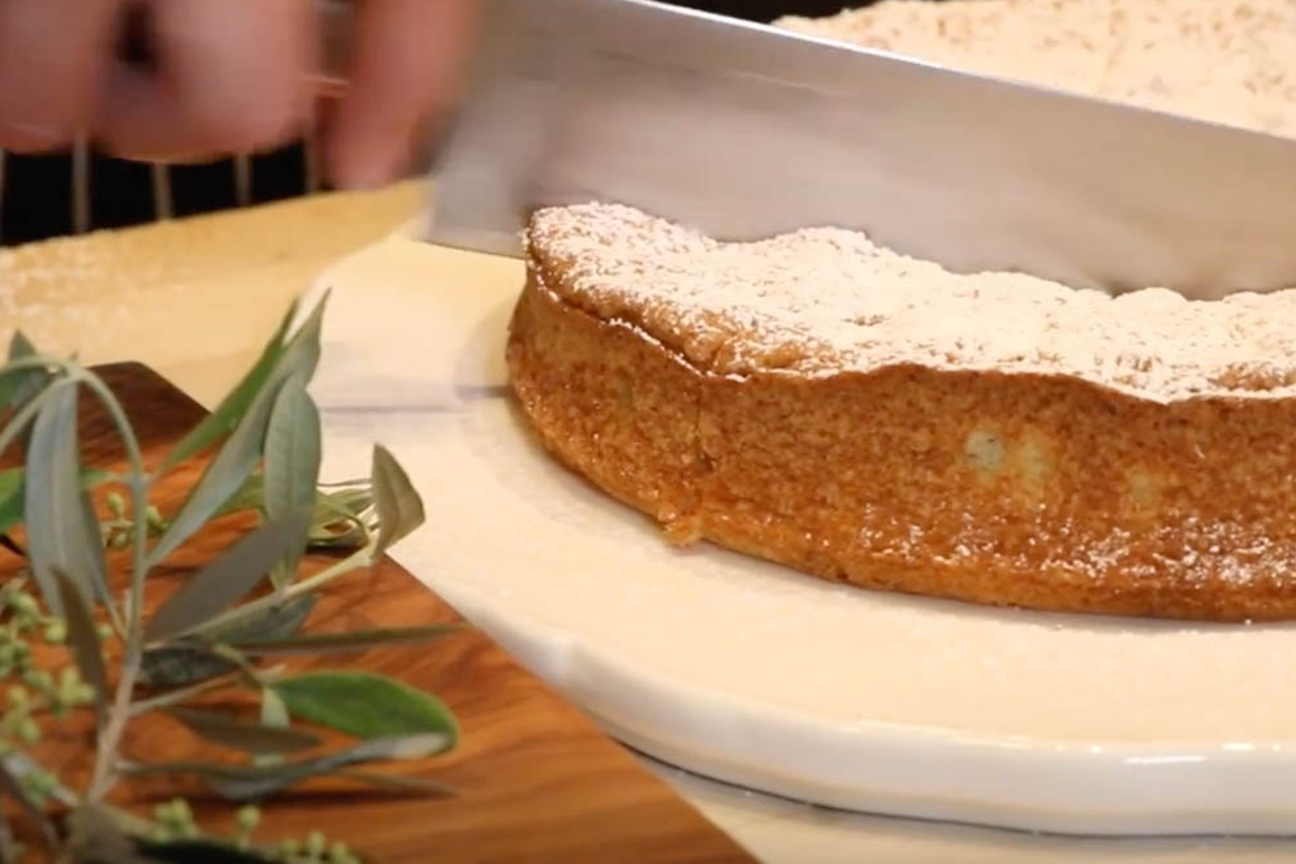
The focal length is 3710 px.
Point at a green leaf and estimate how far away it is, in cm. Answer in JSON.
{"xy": [316, 765], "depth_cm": 55.9}
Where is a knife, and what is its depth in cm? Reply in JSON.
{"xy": [915, 160], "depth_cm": 70.8}
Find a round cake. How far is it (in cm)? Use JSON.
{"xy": [1239, 379], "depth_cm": 64.2}
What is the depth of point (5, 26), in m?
0.61
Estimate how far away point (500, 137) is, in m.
0.71
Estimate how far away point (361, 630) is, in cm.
60.5
